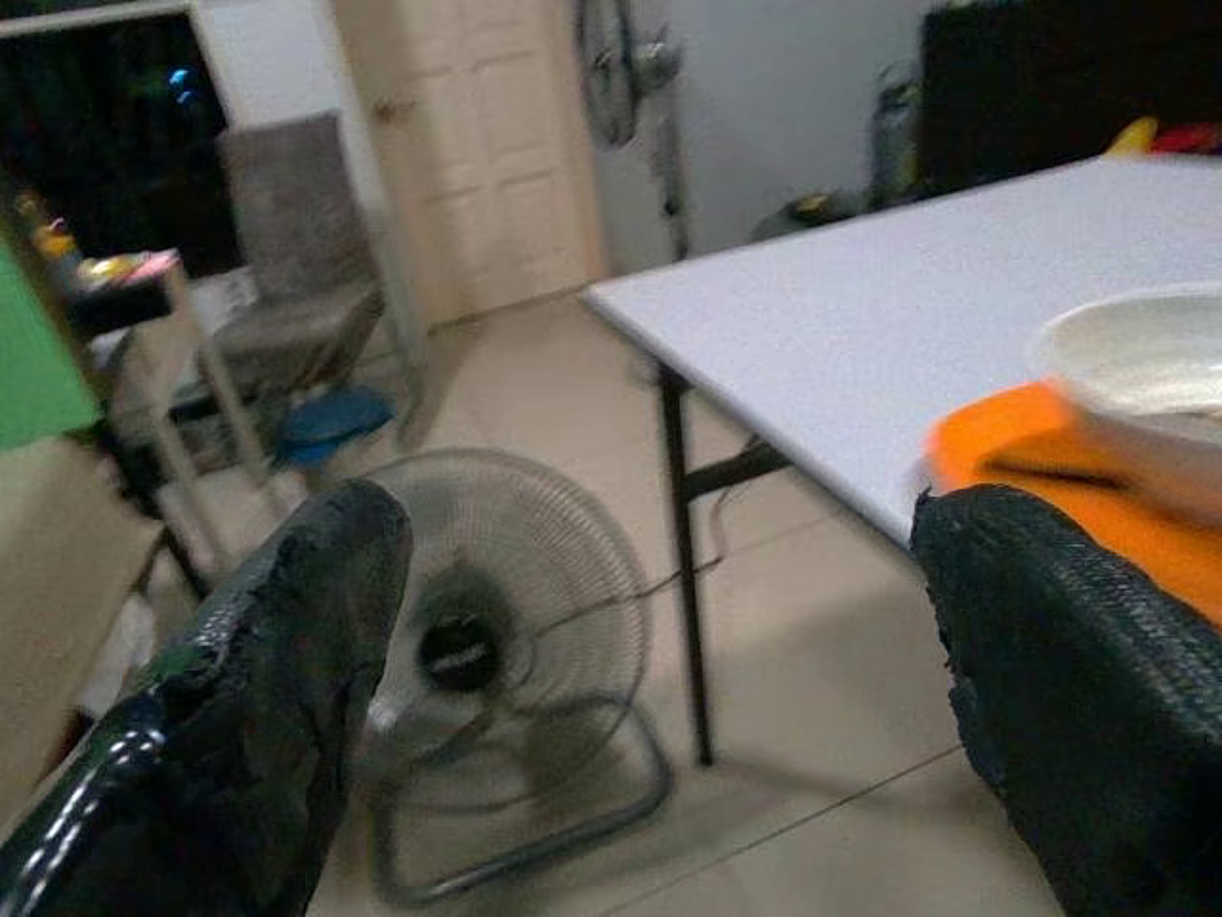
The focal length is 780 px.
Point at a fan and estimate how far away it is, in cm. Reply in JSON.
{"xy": [516, 663], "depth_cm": 87.9}
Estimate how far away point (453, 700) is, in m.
0.85
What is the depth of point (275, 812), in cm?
6.4
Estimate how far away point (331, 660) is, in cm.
7.4
